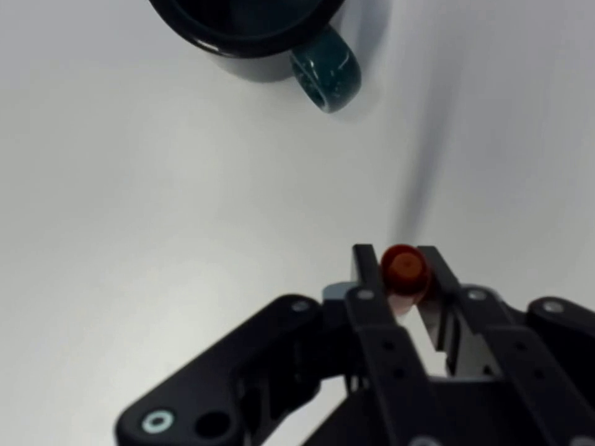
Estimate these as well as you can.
(1) From this vantage point, how far off is the spot at x=525, y=53? [m] Roughly is fine. Leave out the unit.
Solution: 0.30
(2) So how far is the spot at x=38, y=54 from the spot at x=222, y=390? [m] Roughly is fine. Leave out the unit.
Solution: 0.30
(3) Is the spot at x=222, y=390 or is the spot at x=38, y=54 the farther one from the camera?
Solution: spot at x=38, y=54
(4) What is the distance between the camera and the spot at x=424, y=95? [m] Roughly is fine. Leave out the unit.
Solution: 0.31
